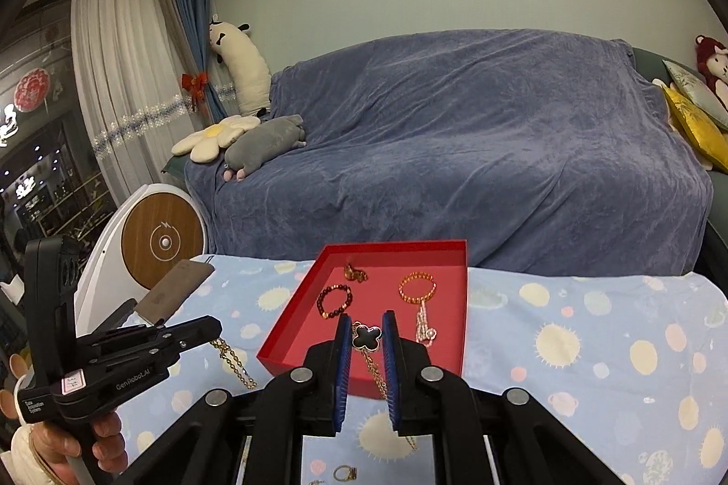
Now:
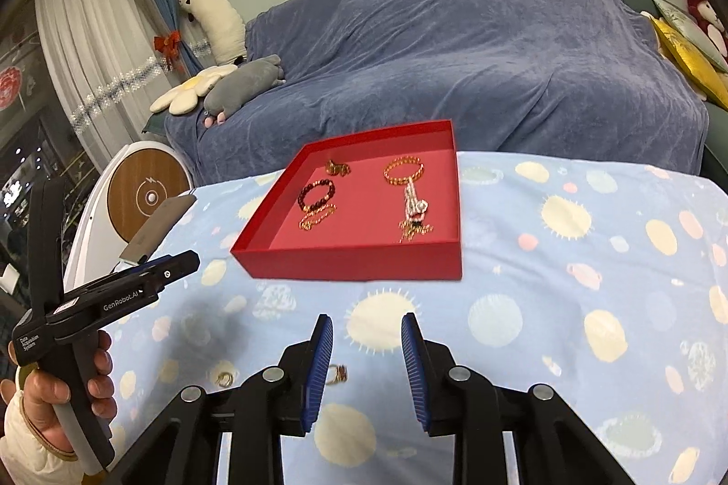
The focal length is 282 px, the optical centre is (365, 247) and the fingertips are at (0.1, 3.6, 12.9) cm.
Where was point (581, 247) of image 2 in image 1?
[565, 376]
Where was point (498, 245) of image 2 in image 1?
[493, 376]
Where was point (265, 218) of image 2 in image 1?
[287, 323]
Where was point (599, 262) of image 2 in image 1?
[579, 389]
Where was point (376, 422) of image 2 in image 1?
out of view
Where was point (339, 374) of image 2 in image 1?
[350, 474]
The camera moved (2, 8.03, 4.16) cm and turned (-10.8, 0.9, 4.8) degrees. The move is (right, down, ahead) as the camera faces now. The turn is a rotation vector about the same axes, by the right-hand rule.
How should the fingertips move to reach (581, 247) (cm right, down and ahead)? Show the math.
Same point in image 1: (565, 376)
Lens distortion: too large to triangulate
Depth ≈ 21.7 cm
Right of the camera ≈ 21.1 cm
Down from the camera ≈ 0.0 cm
Offset = (right, down, depth) − fingertips = (21.1, 0.0, 21.7) − (0.1, 3.6, 12.9) = (21.0, -3.6, 8.8) cm
Between the fingers? no
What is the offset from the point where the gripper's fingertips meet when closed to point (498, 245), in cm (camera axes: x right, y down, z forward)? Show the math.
Same point in image 1: (493, 376)
Lens distortion: too large to triangulate
Depth ≈ 25.0 cm
Right of the camera ≈ 12.8 cm
Down from the camera ≈ -0.2 cm
Offset = (right, down, depth) − fingertips = (12.8, -0.2, 25.0) − (0.1, 3.6, 12.9) = (12.7, -3.8, 12.1) cm
Between the fingers? no
